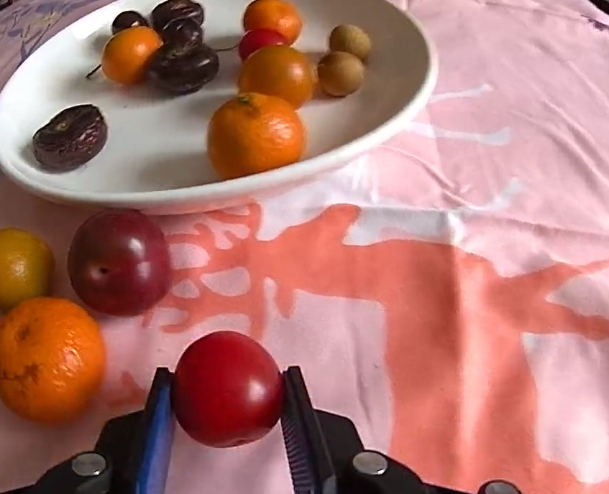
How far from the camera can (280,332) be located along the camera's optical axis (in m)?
0.16

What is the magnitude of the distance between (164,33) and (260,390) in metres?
0.24

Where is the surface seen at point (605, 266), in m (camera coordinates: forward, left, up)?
(0.164, -0.136, -0.007)

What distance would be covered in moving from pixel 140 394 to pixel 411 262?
113mm

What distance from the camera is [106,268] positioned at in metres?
0.14

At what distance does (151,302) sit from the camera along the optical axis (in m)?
0.15

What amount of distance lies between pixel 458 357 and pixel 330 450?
0.254 feet

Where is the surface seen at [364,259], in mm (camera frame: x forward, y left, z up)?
(174, -24, -5)

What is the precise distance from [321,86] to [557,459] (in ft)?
0.68

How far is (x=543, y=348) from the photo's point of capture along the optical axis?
0.14 meters

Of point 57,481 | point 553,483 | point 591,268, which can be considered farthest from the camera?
point 591,268

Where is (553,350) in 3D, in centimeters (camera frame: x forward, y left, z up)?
(14.4, -9.5, -3.6)

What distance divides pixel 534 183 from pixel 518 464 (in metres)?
0.13

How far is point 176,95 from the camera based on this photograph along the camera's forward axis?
24.0cm

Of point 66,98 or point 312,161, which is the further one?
point 66,98

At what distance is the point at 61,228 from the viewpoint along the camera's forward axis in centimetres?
18.9

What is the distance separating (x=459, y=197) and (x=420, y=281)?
50 millimetres

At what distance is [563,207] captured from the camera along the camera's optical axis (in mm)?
186

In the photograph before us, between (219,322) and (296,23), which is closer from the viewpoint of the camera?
(219,322)

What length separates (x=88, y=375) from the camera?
0.12 metres

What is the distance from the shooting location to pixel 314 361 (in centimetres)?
14.8

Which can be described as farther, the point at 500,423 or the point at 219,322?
the point at 219,322

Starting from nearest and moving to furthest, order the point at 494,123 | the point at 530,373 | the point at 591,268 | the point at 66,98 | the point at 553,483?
the point at 553,483
the point at 530,373
the point at 591,268
the point at 494,123
the point at 66,98
